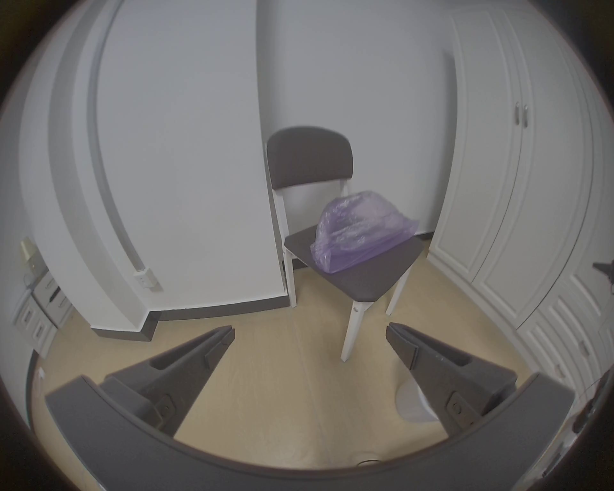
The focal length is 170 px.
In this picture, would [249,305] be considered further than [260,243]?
Yes

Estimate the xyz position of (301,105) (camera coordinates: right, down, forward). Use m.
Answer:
(-0.026, -0.646, 0.618)

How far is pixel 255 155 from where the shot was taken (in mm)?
472

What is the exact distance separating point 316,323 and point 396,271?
0.497 metres

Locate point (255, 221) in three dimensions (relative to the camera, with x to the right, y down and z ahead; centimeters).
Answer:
(-18.7, -9.3, 58.8)

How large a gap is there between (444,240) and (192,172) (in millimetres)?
1385

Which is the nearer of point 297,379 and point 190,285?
point 297,379

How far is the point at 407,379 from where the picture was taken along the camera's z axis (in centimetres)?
48.0

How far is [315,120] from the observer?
0.669 meters

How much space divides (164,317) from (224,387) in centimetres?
54.4

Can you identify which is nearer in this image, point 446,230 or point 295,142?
point 295,142

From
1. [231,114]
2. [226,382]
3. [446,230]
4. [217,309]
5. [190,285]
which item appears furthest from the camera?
[446,230]

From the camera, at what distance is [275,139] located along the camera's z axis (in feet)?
1.463

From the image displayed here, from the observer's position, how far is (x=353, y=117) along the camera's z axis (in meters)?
0.689

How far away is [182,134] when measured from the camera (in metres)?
0.372

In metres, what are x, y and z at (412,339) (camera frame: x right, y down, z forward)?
(0.052, 0.046, 0.067)

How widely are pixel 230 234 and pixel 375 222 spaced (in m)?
0.503

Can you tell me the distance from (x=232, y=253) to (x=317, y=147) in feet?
1.677

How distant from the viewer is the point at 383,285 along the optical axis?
0.371 metres

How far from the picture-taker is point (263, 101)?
570 mm

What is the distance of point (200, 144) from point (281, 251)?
0.521 meters

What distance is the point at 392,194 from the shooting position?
0.975 meters

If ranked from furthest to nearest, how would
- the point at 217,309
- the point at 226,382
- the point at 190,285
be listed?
the point at 217,309 → the point at 190,285 → the point at 226,382
